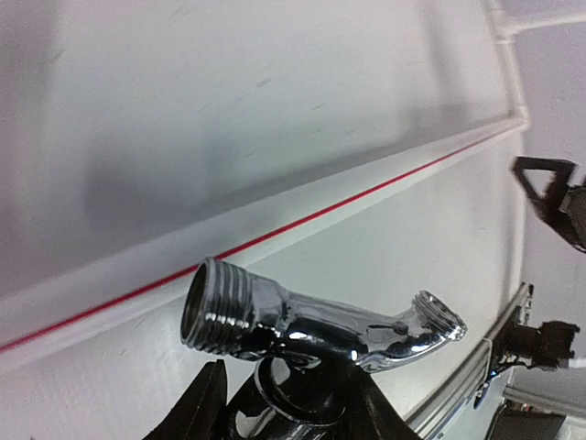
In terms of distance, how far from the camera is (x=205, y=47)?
14.3 cm

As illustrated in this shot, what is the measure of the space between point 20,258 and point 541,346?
0.671 meters

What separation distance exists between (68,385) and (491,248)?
0.532 meters

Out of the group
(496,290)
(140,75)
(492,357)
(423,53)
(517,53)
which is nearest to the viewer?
(140,75)

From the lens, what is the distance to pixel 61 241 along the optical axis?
0.108m

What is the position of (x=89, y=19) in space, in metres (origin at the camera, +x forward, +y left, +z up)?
(0.106, 0.092, 0.091)

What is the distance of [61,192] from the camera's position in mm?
107

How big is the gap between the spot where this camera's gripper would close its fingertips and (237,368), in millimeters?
77

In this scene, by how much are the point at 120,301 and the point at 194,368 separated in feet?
0.176

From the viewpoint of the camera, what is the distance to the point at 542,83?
48.7 cm

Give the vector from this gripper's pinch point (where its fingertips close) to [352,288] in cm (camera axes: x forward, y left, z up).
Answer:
(11.9, -4.7, 0.0)

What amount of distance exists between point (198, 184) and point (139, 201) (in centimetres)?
3.0

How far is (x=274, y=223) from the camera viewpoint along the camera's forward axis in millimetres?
172

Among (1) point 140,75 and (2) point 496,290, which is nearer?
(1) point 140,75

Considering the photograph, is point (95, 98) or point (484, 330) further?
point (484, 330)

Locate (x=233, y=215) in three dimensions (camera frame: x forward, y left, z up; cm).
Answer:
(15.7, 2.7, -0.1)

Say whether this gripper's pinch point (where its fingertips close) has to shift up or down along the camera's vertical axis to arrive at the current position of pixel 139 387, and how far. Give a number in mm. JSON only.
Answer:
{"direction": "down", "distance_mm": 33}

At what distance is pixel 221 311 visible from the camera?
2.87 inches

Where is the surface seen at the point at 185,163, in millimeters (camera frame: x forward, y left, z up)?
(141, 47, 24)

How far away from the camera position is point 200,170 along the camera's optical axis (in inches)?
5.74

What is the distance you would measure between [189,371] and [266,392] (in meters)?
0.092

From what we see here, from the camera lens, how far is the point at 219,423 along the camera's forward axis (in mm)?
66

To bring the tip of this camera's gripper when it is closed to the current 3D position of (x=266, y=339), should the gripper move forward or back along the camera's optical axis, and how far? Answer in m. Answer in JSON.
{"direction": "back", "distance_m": 0.018}

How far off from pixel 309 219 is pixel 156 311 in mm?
101

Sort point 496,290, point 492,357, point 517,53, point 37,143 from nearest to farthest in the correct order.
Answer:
1. point 37,143
2. point 492,357
3. point 496,290
4. point 517,53

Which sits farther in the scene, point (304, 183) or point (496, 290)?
point (496, 290)

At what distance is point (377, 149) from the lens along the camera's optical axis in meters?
0.227
